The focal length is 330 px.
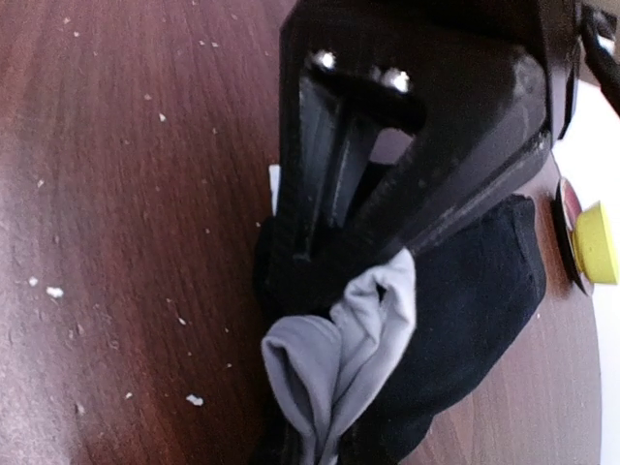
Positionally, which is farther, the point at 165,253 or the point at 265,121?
the point at 265,121

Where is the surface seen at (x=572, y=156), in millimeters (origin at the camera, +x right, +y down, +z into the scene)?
(398, -114, 391)

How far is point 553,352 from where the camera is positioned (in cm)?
23.8

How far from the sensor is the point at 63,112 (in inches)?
3.13

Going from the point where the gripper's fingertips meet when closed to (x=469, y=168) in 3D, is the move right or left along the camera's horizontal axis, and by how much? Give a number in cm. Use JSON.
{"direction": "right", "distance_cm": 2.4}

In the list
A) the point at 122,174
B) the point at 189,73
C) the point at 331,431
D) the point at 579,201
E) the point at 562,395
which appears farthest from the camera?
the point at 579,201

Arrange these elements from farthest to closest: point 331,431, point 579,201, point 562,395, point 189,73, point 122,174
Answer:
1. point 579,201
2. point 562,395
3. point 189,73
4. point 122,174
5. point 331,431

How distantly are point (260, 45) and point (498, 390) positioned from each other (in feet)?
0.78

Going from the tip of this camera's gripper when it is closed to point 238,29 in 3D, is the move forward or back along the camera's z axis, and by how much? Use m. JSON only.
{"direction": "forward", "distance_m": 0.036}

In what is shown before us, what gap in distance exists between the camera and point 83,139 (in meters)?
0.08

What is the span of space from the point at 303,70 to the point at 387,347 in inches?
2.58

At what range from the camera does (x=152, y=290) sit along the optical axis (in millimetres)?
85

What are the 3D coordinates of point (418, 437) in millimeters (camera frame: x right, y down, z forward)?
(46, 92, 121)

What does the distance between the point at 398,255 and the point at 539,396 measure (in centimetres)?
25.2

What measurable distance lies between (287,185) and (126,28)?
9.8 centimetres

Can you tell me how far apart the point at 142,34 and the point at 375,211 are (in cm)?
11.5

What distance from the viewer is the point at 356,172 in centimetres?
8.3

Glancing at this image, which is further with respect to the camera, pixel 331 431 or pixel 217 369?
pixel 217 369

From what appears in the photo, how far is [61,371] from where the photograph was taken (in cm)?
6.4

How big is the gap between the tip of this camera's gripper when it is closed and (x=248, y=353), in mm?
28

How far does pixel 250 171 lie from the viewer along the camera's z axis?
0.11 metres

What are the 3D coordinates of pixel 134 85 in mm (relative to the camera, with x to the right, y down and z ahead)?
(-63, -51, 96)

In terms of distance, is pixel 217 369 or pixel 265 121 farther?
pixel 265 121

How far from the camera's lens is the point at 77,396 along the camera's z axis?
6.5cm

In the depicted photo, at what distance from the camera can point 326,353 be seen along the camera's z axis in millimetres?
73

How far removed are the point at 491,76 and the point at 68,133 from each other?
0.364ft

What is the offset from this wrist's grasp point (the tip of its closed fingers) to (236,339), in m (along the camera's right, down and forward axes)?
(-0.026, -0.021, 0.003)
